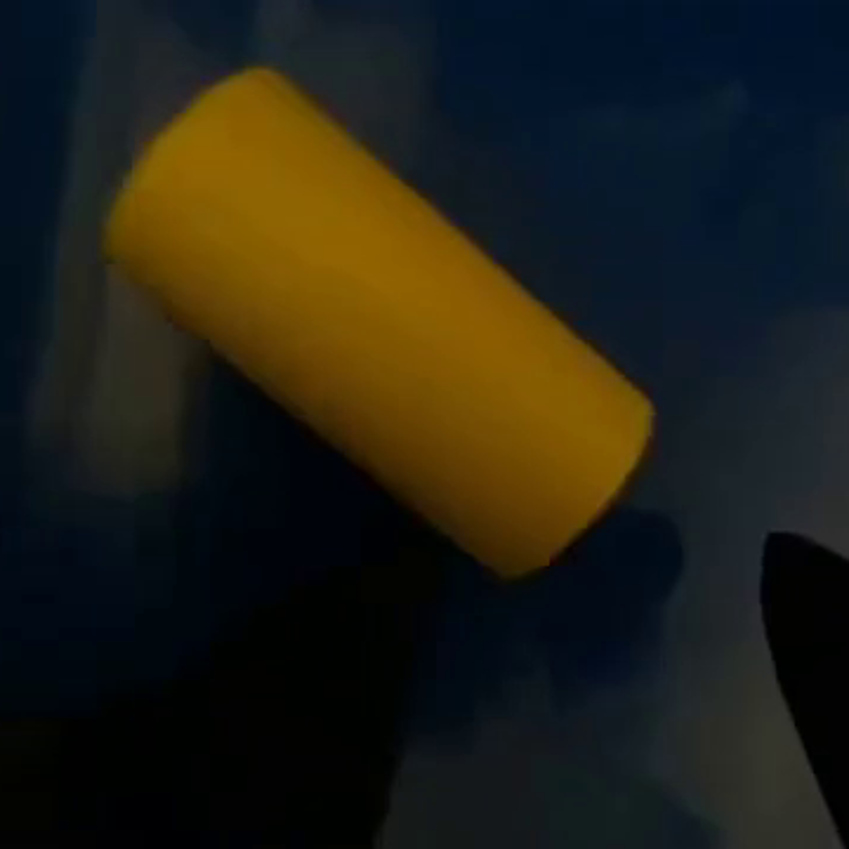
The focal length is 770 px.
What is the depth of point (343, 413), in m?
0.086
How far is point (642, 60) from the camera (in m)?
0.117
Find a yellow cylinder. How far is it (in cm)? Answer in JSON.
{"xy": [300, 258], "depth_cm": 8.0}
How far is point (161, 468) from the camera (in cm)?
10.6
